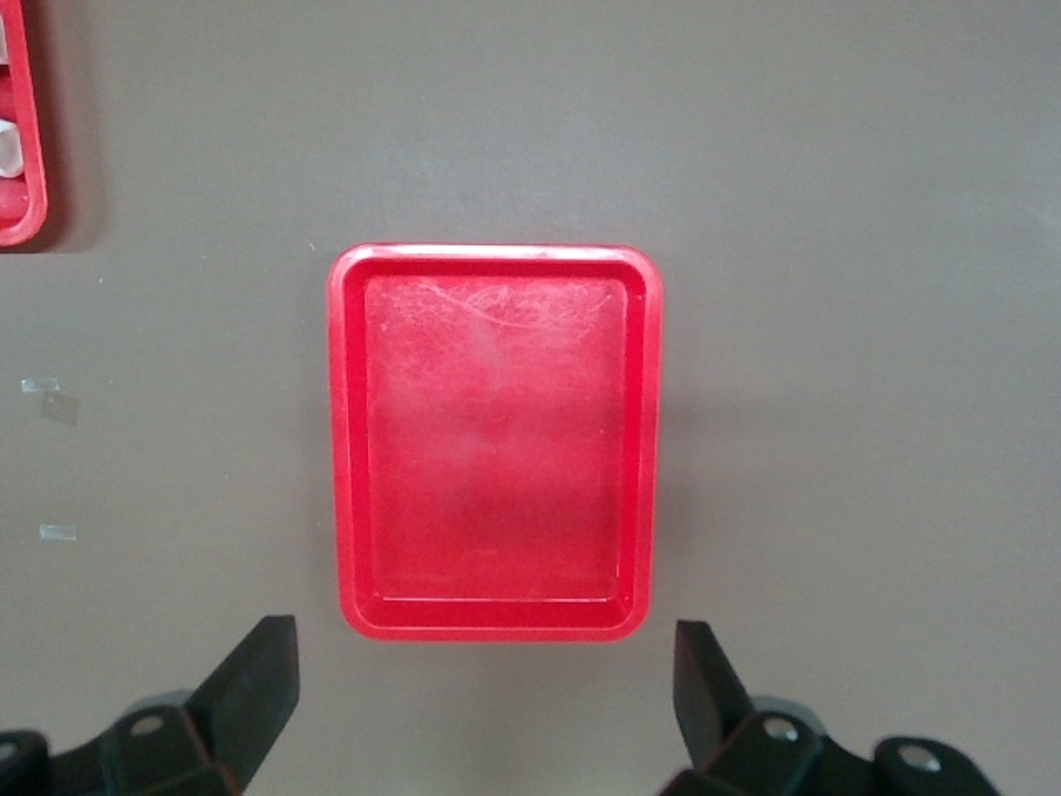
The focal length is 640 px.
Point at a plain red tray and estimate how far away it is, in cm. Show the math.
Position in the image: (498, 441)
Endpoints: (494, 246), (494, 640)
Apparent size = 640 - 246 = 394 px
True size ≈ 33.1 cm
Distance = focal length × true size / apparent size = 640 × 33.1 / 394 = 53.8 cm
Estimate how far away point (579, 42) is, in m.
0.502
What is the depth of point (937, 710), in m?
0.594
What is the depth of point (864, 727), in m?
0.596
